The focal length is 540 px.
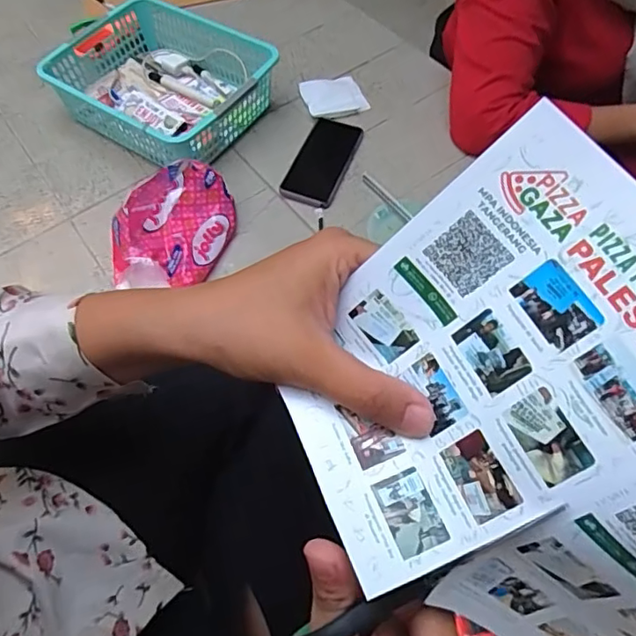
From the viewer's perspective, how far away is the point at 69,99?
0.77 metres

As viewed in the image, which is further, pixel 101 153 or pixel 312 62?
pixel 312 62

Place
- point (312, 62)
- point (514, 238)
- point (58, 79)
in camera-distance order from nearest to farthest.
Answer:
point (514, 238) < point (58, 79) < point (312, 62)

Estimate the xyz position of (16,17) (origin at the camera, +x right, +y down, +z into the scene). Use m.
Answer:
(-0.549, -0.546, 0.895)

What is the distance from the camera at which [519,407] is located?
188 millimetres

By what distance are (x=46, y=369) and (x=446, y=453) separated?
7.39 inches

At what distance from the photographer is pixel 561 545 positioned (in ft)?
0.60

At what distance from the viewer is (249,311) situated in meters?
0.21

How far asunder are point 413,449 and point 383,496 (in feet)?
0.07

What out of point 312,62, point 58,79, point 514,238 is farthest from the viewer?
point 312,62

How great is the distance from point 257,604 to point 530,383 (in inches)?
14.07

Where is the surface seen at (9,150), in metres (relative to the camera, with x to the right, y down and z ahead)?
(-0.470, -0.254, 0.767)

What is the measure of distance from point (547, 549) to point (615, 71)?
2.918 ft

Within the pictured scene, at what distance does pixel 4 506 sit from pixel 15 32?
86.4cm

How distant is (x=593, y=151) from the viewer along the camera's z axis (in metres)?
0.18

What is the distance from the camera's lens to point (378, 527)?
0.661 ft

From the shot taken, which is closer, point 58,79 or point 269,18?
point 58,79

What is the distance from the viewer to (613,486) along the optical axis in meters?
0.17

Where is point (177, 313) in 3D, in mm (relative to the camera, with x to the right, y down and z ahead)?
(-60, -2, 224)

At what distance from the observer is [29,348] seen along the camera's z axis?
0.835 feet

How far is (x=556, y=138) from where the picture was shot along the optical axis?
7.06 inches

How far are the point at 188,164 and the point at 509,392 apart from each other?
585mm
